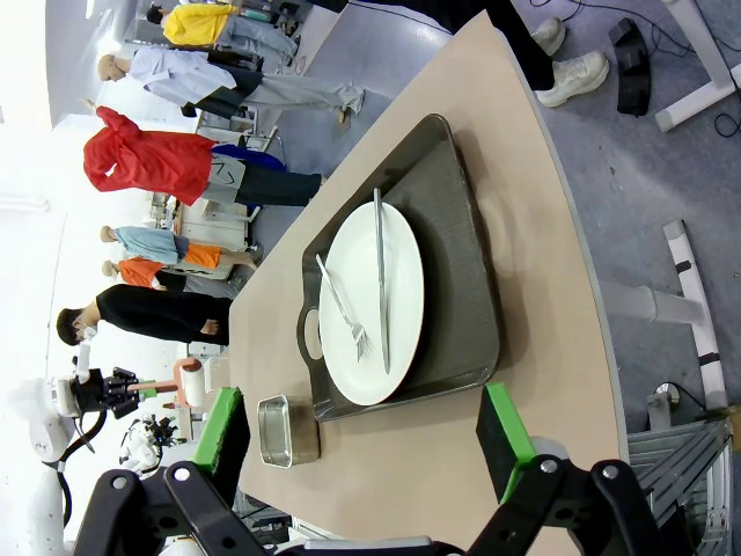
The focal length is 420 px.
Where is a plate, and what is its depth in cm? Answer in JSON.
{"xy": [364, 382], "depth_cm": 52.4}
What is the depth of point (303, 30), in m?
3.57
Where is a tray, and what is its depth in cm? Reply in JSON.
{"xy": [420, 178], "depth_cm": 47.2}
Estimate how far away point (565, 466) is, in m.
0.09
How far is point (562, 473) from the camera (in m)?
0.09
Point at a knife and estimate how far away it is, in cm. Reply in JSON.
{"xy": [376, 191], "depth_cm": 50.9}
